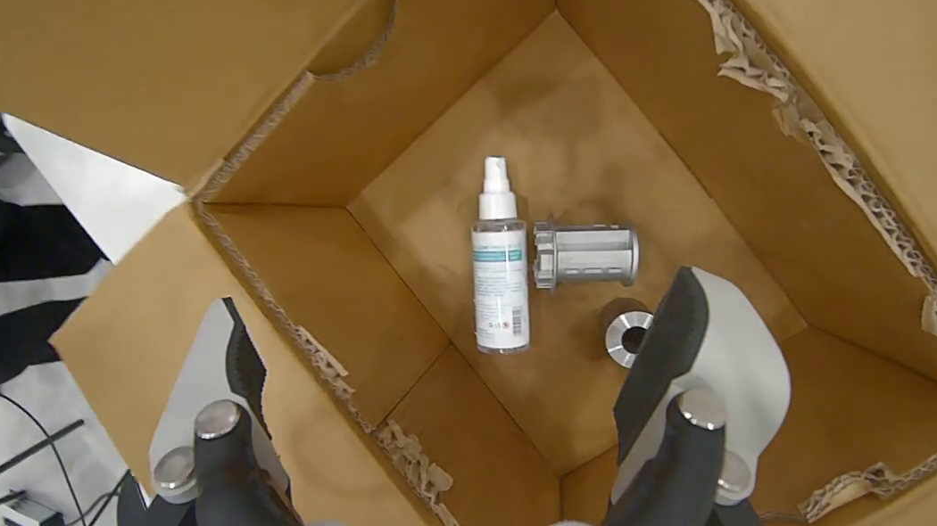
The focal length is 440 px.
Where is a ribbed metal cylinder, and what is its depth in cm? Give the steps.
Location: (586, 252)
Opposite edges: (534, 256), (639, 256)
Size in the image = 639 − 534 = 105 px
True size ≈ 6.8 cm
Distance = focal length × true size / size in the image = 440 × 6.8 / 105 = 28.5 cm
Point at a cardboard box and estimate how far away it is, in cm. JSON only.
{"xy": [716, 8], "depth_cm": 15.6}
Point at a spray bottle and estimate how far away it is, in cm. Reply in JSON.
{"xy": [500, 270], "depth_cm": 29.8}
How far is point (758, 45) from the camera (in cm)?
15.2
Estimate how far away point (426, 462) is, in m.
0.225
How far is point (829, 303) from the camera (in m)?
0.241
